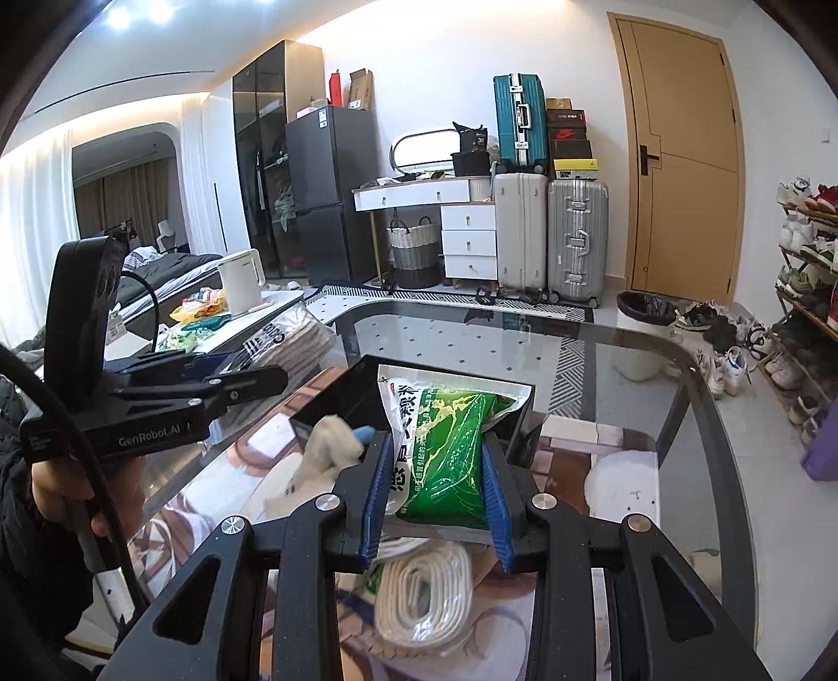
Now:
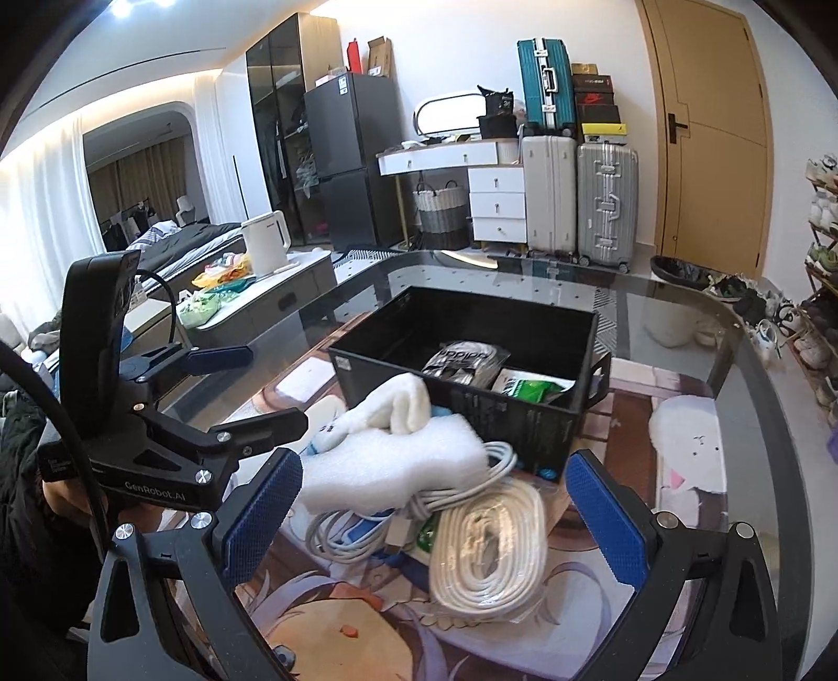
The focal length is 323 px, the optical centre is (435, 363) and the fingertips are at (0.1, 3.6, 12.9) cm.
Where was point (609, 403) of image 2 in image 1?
[547, 463]
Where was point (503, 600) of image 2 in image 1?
[433, 635]
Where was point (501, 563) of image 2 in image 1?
[432, 606]
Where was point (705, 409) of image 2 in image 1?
[646, 463]
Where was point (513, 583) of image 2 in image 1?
[442, 622]
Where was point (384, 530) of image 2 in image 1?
[338, 576]
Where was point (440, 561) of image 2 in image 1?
[382, 603]
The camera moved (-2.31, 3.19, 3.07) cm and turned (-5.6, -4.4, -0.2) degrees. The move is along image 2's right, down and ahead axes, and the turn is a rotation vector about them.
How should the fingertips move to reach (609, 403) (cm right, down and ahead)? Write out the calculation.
In image 1: (547, 463)
Lens distortion: too large to triangulate
Depth by eye ~ 24.6 cm
Right of the camera ~ 14.9 cm
Down from the camera ~ 3.5 cm
From the fingertips = (right, down, depth) - fingertips = (14.9, 3.5, 24.6) - (0.1, 3.6, 12.9) = (14.8, -0.1, 11.7) cm
Between the fingers? no
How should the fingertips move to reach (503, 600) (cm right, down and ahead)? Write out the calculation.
In image 1: (433, 635)
Lens distortion: too large to triangulate
Depth by eye ~ 12.1 cm
Right of the camera ~ 3.3 cm
Down from the camera ~ 11.4 cm
From the fingertips = (right, down, depth) - fingertips = (3.3, 11.4, 12.1) - (0.1, 3.6, 12.9) = (3.2, 7.8, -0.8) cm
Between the fingers? no
